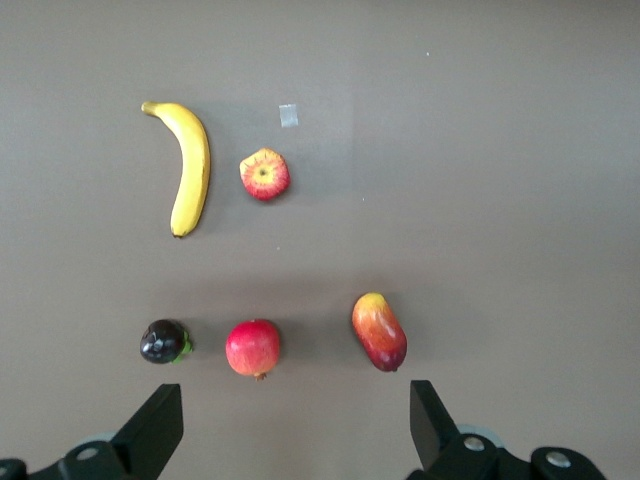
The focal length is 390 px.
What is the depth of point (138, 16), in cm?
52.4
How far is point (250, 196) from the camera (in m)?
0.567
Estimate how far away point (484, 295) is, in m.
0.602
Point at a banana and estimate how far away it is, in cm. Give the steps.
Position in the image: (181, 120)
Endpoints: (169, 103), (198, 220)
Size in the image = √((198 - 169)² + (220 - 103)²) = 121 px
Physical size ≈ 16.4 cm
Depth = focal length · physical size / size in the image = 390 · 16.4 / 121 = 52.9 cm
